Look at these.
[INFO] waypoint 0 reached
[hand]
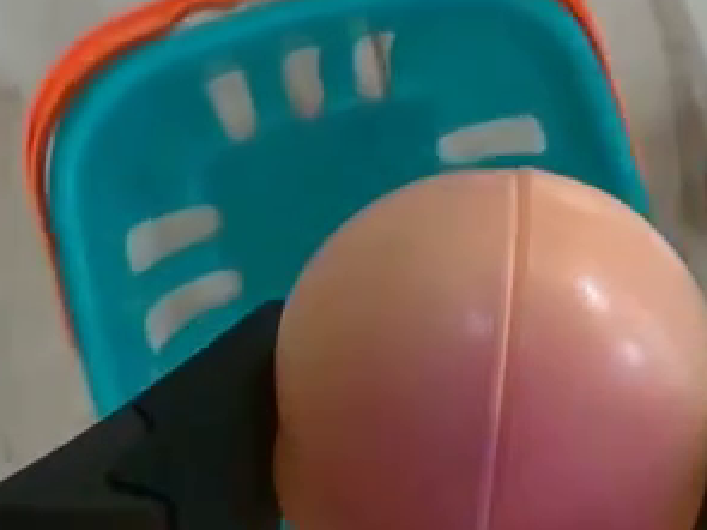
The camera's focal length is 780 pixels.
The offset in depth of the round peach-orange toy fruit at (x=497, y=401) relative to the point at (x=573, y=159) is -6.7 inches.
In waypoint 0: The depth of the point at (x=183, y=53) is 8.5 inches.
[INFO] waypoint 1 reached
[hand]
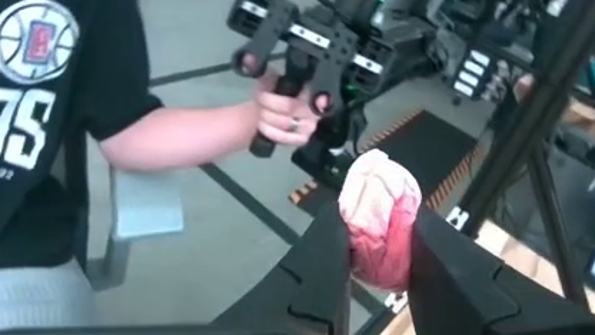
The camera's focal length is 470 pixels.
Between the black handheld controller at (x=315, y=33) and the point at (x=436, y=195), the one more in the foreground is the black handheld controller at (x=315, y=33).
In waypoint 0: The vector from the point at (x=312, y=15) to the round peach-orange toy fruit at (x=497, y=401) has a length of 6.6 inches.
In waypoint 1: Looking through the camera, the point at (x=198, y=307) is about 59.4 inches away.
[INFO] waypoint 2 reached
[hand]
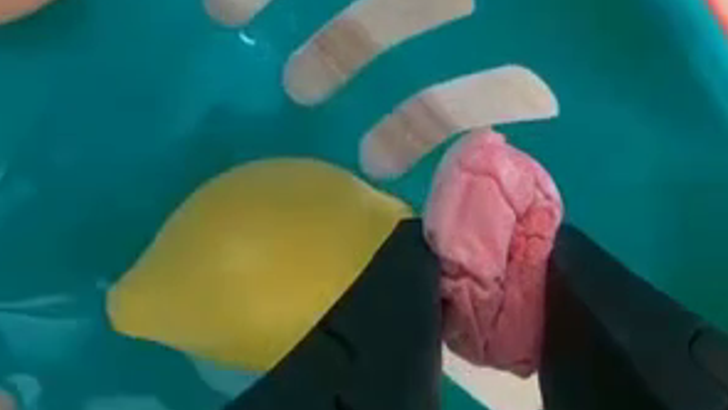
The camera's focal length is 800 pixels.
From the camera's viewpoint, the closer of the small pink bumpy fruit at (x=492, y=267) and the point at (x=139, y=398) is the small pink bumpy fruit at (x=492, y=267).
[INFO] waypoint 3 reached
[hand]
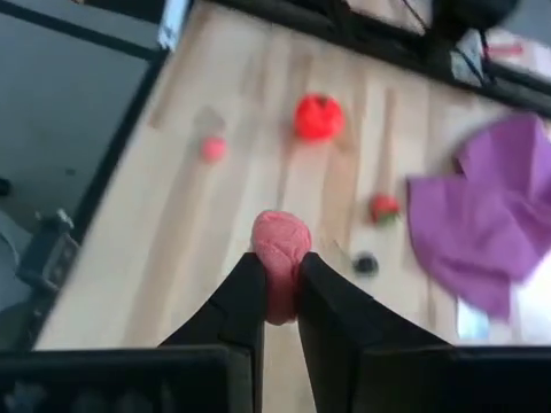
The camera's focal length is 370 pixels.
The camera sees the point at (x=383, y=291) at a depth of 16.8 inches.
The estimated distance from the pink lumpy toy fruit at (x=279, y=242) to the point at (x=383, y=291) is 14.1 inches.
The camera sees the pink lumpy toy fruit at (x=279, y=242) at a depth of 3.9 inches.
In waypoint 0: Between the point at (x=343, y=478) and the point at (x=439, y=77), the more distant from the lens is the point at (x=439, y=77).
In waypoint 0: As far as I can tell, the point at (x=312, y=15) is 8.6 inches from the camera.
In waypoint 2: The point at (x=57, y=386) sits 7.4 inches from the camera.
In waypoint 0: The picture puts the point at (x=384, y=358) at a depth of 3.1 inches.
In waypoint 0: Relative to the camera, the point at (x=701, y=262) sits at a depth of 13.2 inches.
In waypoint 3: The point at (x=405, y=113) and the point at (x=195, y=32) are 12.5 inches apart.
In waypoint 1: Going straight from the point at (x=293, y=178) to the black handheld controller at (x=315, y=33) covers 64.3 inches.
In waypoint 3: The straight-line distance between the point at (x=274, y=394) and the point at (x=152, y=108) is 13.5 inches.
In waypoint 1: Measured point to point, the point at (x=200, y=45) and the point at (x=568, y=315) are 121.1 inches apart.
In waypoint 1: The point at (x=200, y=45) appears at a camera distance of 116.6 inches.
